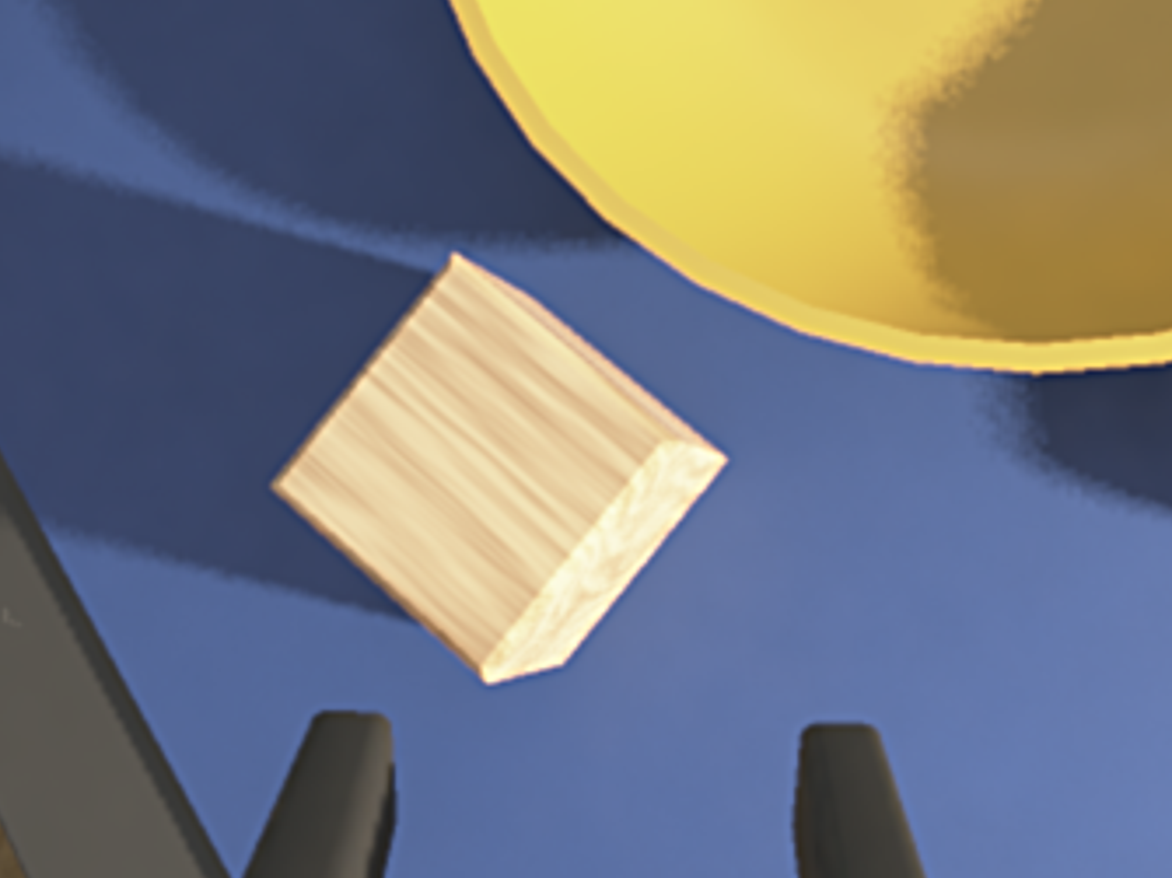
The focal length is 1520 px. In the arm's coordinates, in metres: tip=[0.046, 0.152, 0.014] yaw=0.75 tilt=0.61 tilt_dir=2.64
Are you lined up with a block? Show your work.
Block: at (495, 473)
Where the gripper would land, going straight down: (746, 687)
Gap right in the picture ~ -0.024 m
Gap up in the picture ~ 0.027 m
Picture right, in the arm's axes = (cos(yaw), sin(yaw)) = (cos(0.75), sin(0.75)) = (0.732, 0.682)
Picture up, in the arm's axes = (-sin(yaw), cos(yaw)) = (-0.682, 0.732)
Move = gap right * picture right + gap up * picture up = -0.024 * (0.732, 0.682) + 0.027 * (-0.682, 0.732) = (-0.036, 0.003) m
Goal = tip + move = (0.046, 0.152) + (-0.036, 0.003) = (0.010, 0.155) m
Length of the move = sqrt((-0.036)**2 + 0.003**2) = 0.036 m
Lined up (within 0.02 m)? 0.036 >= 0.02, so no
